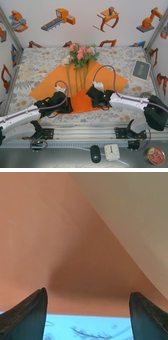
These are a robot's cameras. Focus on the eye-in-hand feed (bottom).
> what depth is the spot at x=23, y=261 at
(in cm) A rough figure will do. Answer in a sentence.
The range from the camera to the spot at x=23, y=261 is 18 cm.
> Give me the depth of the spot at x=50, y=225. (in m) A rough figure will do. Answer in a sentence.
In this image, the depth of the spot at x=50, y=225 is roughly 0.17 m.
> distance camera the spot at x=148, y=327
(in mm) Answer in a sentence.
From the lens, the spot at x=148, y=327 is about 102 mm away.
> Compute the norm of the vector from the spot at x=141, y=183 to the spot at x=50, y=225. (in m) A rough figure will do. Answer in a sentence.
The vector from the spot at x=141, y=183 to the spot at x=50, y=225 has a length of 0.07 m.
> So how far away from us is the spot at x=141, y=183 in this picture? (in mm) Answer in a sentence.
The estimated depth of the spot at x=141, y=183 from the camera is 164 mm.
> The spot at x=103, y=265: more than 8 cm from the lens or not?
yes
